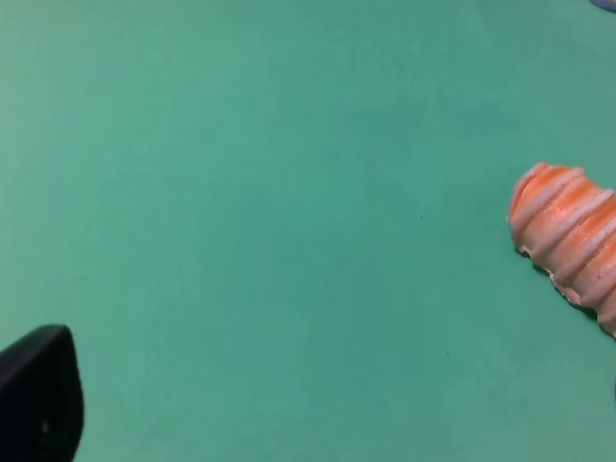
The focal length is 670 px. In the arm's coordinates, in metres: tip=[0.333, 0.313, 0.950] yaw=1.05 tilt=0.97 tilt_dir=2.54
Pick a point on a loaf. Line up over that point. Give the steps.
Loaf: pixel (593, 247)
Where the gripper would land: below the image
Error right in the image ~ 0.163 m
Error up in the image ~ 0.128 m
Image right, in the arm's axes = (cos(yaw), sin(yaw)) = (cos(1.05), sin(1.05)) = (0.498, 0.867)
Image up, in the arm's axes = (-sin(yaw), cos(yaw)) = (-0.867, 0.498)
Move = error right * image right + error up * image up = 0.163 * (0.498, 0.867) + 0.128 * (-0.867, 0.498) = (-0.030, 0.205) m
Goal = tip + move = (0.333, 0.313) + (-0.030, 0.205) = (0.303, 0.518) m
Length of the move = sqrt((-0.030)**2 + 0.205**2) = 0.207 m
Already lined up (within 0.02 m)? 0.207 >= 0.02, so no
